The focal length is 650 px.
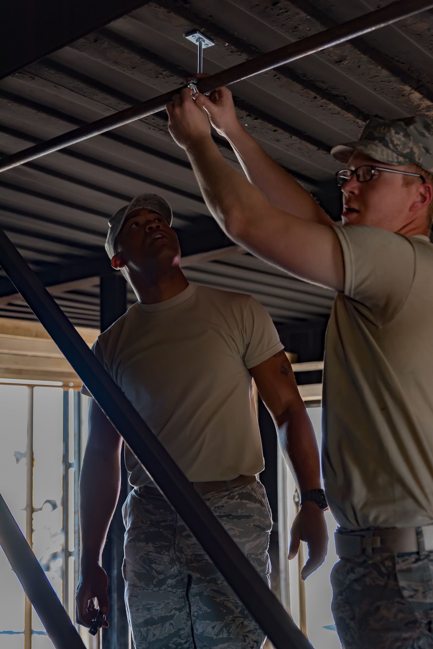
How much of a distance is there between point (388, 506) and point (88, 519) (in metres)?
1.33

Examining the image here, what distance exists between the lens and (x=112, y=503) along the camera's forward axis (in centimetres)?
234

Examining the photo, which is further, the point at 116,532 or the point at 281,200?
the point at 116,532

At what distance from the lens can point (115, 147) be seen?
11.0 ft

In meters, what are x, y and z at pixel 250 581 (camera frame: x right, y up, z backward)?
(0.06, -0.44, -1.10)

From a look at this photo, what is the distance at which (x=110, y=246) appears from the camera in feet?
8.42

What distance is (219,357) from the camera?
6.72ft

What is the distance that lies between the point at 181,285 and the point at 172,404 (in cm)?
46

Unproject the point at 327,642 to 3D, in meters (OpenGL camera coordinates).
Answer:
(1.55, -4.43, -9.07)

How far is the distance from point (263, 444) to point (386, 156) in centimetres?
829

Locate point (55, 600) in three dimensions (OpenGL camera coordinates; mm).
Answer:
(-338, -580, -1368)

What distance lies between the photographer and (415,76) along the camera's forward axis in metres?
2.75

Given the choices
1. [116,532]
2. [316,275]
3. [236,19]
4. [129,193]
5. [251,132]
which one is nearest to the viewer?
[316,275]

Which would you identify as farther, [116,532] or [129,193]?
[116,532]

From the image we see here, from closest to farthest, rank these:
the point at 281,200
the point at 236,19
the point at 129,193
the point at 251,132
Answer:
the point at 281,200 < the point at 236,19 < the point at 251,132 < the point at 129,193

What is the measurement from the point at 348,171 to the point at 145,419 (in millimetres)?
1031

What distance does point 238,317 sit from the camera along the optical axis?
2.11m

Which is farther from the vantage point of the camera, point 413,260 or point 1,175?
point 1,175

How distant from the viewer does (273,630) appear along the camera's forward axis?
3.44 ft

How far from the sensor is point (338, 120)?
313cm

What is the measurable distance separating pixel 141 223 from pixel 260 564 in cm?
127

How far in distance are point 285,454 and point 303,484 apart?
164 millimetres

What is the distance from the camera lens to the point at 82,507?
2.34 meters
